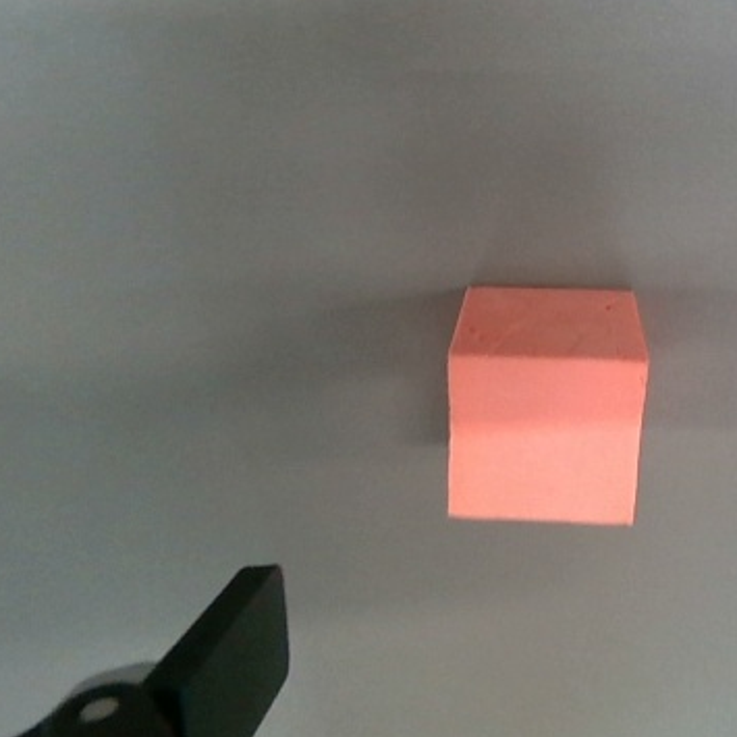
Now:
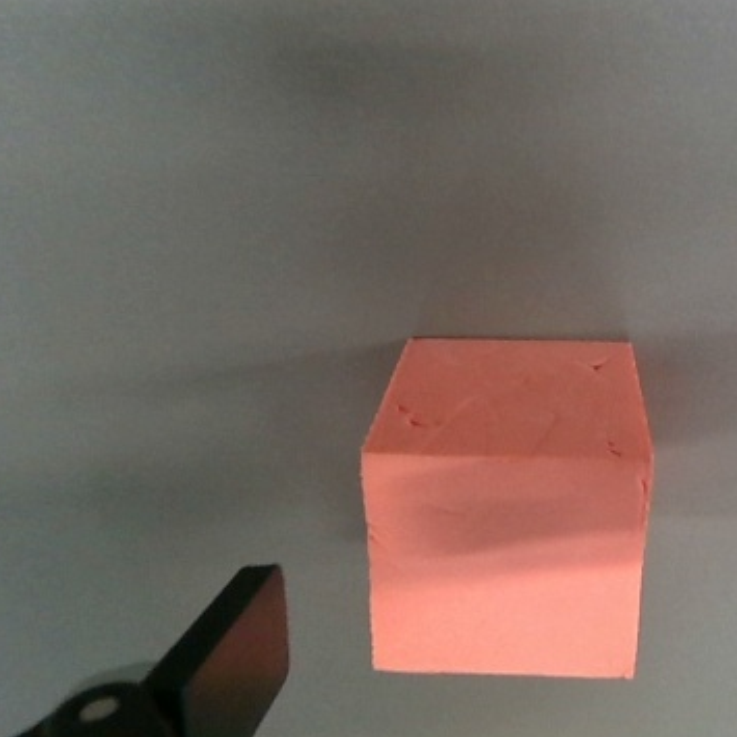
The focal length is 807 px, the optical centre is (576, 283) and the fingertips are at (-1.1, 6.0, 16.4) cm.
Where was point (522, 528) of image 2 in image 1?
[556, 408]
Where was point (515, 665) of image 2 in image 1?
[549, 511]
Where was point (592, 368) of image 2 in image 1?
[605, 307]
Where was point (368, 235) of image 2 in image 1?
[438, 205]
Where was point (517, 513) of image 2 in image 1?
[554, 397]
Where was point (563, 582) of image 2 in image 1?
[584, 448]
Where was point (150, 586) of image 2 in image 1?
[260, 477]
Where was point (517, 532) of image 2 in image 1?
[553, 411]
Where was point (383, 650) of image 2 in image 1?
[455, 499]
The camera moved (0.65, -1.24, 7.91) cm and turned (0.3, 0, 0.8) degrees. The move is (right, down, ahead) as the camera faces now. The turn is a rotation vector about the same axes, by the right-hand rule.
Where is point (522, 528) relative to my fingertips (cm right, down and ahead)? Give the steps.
Same point in image 1: (556, 408)
Lens distortion: small
With the camera's turn undone = (556, 408) rotated by (-0.3, 0, -0.8) degrees = (558, 413)
Disparity in y = 413 - 528 = -115 px
Pixels from centre = 413 - 283 = 130 px
Depth = (focal length * move down - pixels from centre * move ahead) / disparity = (807 * (-1.24) - 130 * 7.91) / (-115) = (-1000.68 - 1028.3) / (-115) = -2028.98 / (-115) = 17.6 cm
Right of the camera = (x - centre x) * depth / focal length = (522 - 576) * 17.6 / 807 = -1.2 cm
Down from the camera = (y - centre y) * depth / focal length = (528 - 283) * 17.6 / 807 = 5.3 cm
Offset = (right, down, depth) - fingertips = (-1.2, 5.3, 17.6) - (-1.1, 6.0, 16.4) = (-0.1, -0.7, 1.2) cm
Between the fingers? maybe
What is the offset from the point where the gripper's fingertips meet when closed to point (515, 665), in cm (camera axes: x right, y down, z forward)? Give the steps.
Same point in image 1: (549, 511)
Lens distortion: small
With the camera's turn undone = (549, 511) rotated by (-0.3, 0, -0.8) degrees = (552, 516)
Disparity in y = 516 - 665 = -149 px
Pixels from centre = 516 - 283 = 233 px
Depth = (focal length * move down - pixels from centre * move ahead) / disparity = (807 * (-1.24) - 233 * 7.91) / (-149) = (-1000.68 - 1843.03) / (-149) = -2843.71 / (-149) = 19.1 cm
Right of the camera = (x - centre x) * depth / focal length = (515 - 576) * 19.1 / 807 = -1.4 cm
Down from the camera = (y - centre y) * depth / focal length = (665 - 283) * 19.1 / 807 = 9.0 cm
Offset = (right, down, depth) - fingertips = (-1.4, 9.0, 19.1) - (-1.1, 6.0, 16.4) = (-0.3, 3.0, 2.7) cm
Between the fingers? no
